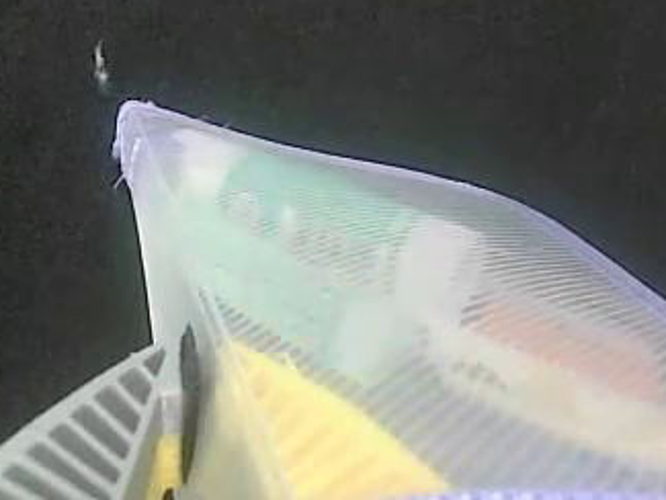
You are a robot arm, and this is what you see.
The spot at pixel (607,29) to the spot at pixel (287,117), how far in cm? Tell me briefly. That's roughly 10.0 cm.
Looking at this photo, what's the depth of the spot at pixel (269,128) in cm? Tell me briefly. About 25.6 cm from the camera.
Please give distance of the spot at pixel (560,119) from the spot at pixel (365,50). Answer in cm. Tell me briefly. Roughly 6.3 cm in a straight line.
Straight-line distance, the spot at pixel (269,128) to the spot at pixel (146,146) in cm? Tell me briefly. Around 3.8 cm.
the spot at pixel (607,29) or the spot at pixel (146,146) nearer to camera
Tell me briefly. Going with the spot at pixel (146,146).
i need the depth for the spot at pixel (287,117)
Answer in cm. Tell me briefly. Around 25.7 cm.
